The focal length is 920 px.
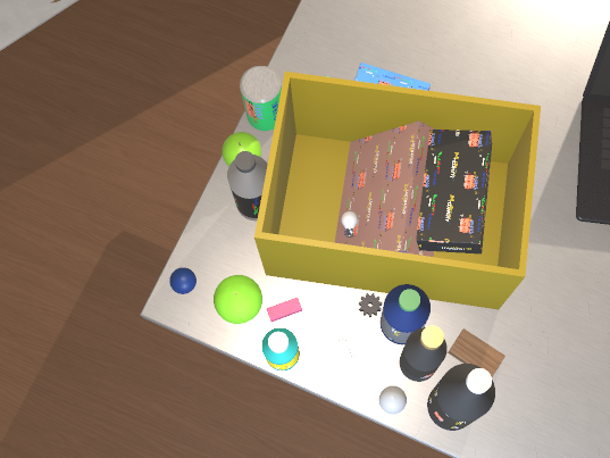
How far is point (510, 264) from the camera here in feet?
4.441

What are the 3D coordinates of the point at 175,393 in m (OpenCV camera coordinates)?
(-0.317, 0.404, 2.275)

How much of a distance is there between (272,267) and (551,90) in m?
0.581

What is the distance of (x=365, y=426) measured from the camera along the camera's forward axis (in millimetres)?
2236

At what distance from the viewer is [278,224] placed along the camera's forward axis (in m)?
1.502

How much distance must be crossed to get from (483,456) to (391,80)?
618 millimetres

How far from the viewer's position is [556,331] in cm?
146.1

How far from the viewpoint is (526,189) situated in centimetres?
130.2

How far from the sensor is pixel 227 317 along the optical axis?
56.46 inches

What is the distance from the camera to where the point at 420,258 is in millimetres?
1277

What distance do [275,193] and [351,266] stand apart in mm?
160

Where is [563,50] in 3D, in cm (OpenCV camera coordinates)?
(45.5, -31.3, 160.3)

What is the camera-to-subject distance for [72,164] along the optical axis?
2.460 m

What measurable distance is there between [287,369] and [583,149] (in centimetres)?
61.4
